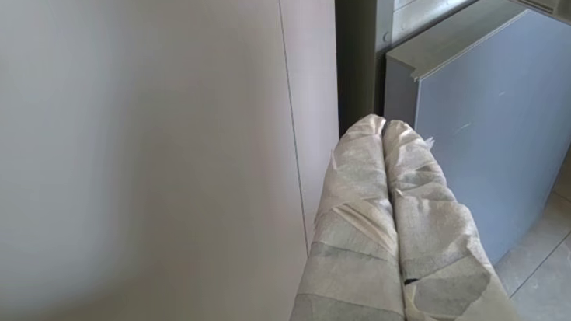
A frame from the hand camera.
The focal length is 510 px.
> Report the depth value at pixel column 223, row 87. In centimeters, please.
Relative to the camera, pixel column 223, row 87 sits at a depth of 47.3 cm.
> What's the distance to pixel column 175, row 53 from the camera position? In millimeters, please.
Seen from the camera, pixel column 175, row 53 lies at a depth of 422 mm.
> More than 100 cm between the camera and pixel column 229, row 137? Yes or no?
No
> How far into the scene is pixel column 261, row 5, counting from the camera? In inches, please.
In this image, the depth of pixel column 261, row 5 is roughly 17.7 in.
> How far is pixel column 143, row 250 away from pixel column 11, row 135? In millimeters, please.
The estimated distance from pixel column 11, row 135 to pixel column 143, row 250 is 186 mm.
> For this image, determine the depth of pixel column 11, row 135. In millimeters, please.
Pixel column 11, row 135 is at a depth of 375 mm.
